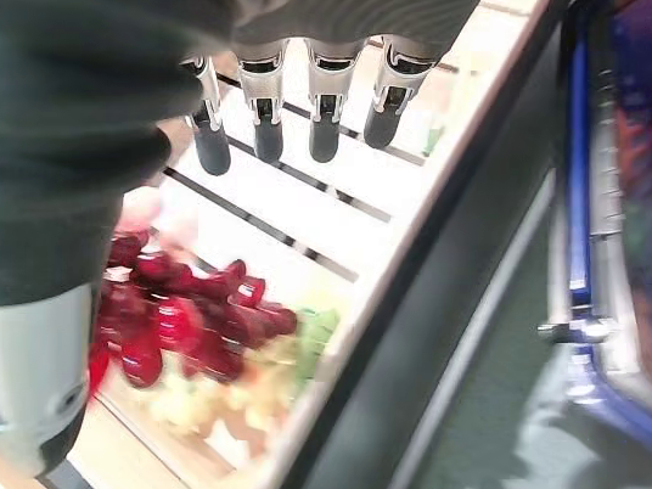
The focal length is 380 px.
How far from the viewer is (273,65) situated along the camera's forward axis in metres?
0.124

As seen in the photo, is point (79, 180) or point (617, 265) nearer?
point (79, 180)

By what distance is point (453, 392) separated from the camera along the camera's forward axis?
63.3 centimetres

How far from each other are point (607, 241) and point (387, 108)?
0.216 meters

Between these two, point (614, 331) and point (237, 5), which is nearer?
point (237, 5)

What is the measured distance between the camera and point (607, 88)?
33.0 cm

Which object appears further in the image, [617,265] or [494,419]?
[494,419]

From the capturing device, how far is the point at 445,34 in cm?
8.9

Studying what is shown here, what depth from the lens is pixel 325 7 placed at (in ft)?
0.240

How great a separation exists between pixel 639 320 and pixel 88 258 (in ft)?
1.020

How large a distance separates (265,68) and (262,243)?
1.048ft

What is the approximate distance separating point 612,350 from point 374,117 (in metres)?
0.213

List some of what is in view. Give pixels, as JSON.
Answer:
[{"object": "grapes", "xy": [183, 313]}]

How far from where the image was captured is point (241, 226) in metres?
0.445

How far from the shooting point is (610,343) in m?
0.253

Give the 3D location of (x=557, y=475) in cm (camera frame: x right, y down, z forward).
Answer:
(30.9, 30.9, 54.1)

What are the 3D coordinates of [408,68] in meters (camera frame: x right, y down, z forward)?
(0.026, -0.057, 0.126)

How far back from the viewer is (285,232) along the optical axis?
434mm
